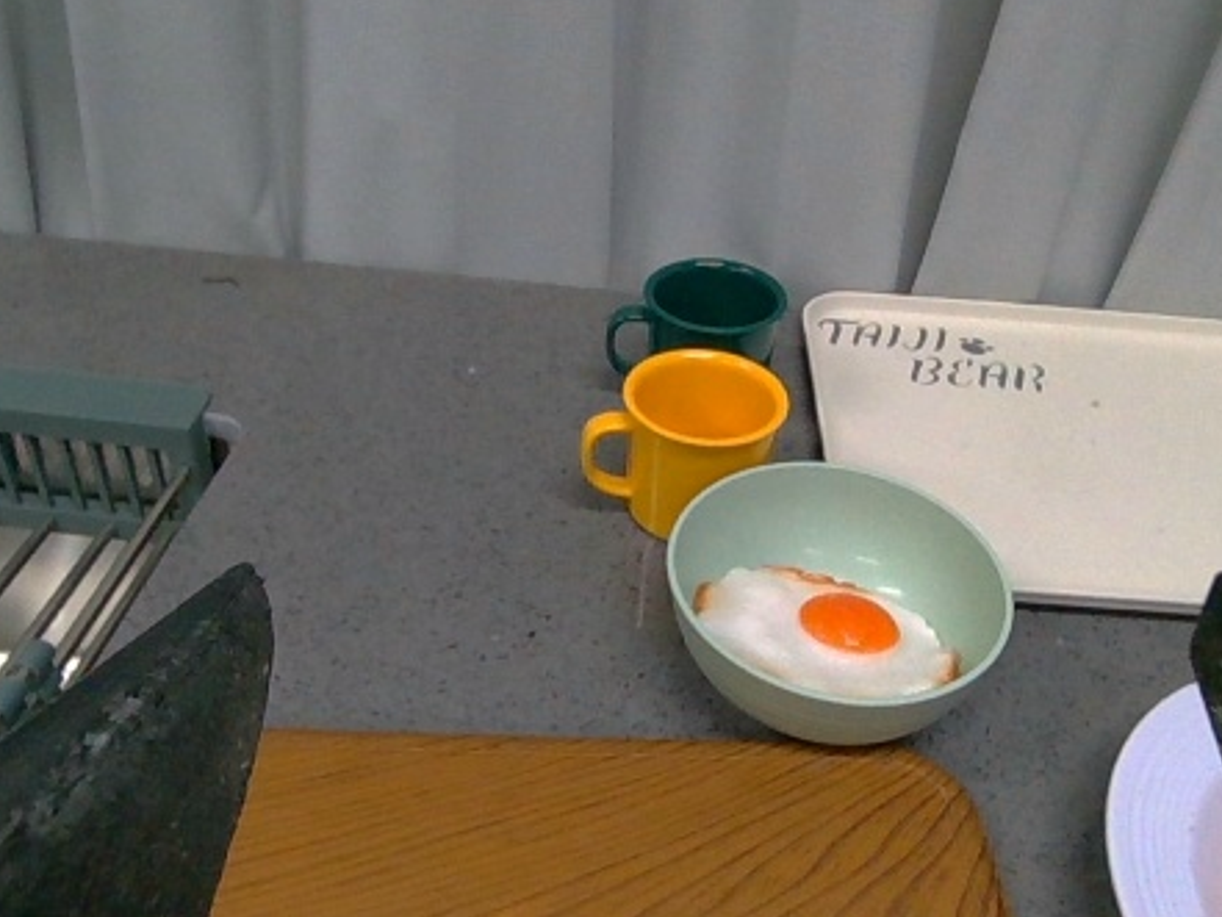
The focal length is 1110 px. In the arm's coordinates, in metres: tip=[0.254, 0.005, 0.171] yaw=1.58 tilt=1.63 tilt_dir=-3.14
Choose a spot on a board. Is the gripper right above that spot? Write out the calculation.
Board: pixel (599, 890)
Going straight down, the gripper lands: below the image
Gap right in the image ≈ -0.009 m
Gap up in the image ≈ 0.166 m
Image right, in the arm's axes = (cos(yaw), sin(yaw)) = (cos(1.58), sin(1.58)) = (-0.009, 1.000)
Image up, in the arm's axes = (-sin(yaw), cos(yaw)) = (-1.000, -0.009)
Move = gap right × image right + gap up × image up = -0.009 × (-0.009, 1.000) + 0.166 × (-1.000, -0.009) = (-0.166, -0.010) m
Target = tip + move = (0.254, 0.005) + (-0.166, -0.010) = (0.088, -0.005) m
Length of the move = √((-0.166)² + (-0.010)²) = 0.166 m
Lined up (within 0.02 m)? 0.166 ≥ 0.02, so no
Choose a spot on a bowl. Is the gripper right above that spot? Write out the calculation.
Bowl: pixel (971, 641)
Going straight down, the gripper lands: below the image
Gap right in the image ≈ 0.134 m
Gap up in the image ≈ 0.261 m
Image right, in the arm's axes = (cos(yaw), sin(yaw)) = (cos(1.58), sin(1.58)) = (-0.009, 1.000)
Image up, in the arm's axes = (-sin(yaw), cos(yaw)) = (-1.000, -0.009)
Move = gap right × image right + gap up × image up = 0.134 × (-0.009, 1.000) + 0.261 × (-1.000, -0.009) = (-0.262, 0.132) m
Target = tip + move = (0.254, 0.005) + (-0.262, 0.132) = (-0.008, 0.137) m
Length of the move = √((-0.262)² + 0.132²) = 0.293 m
Lined up (within 0.02 m)? 0.293 ≥ 0.02, so no
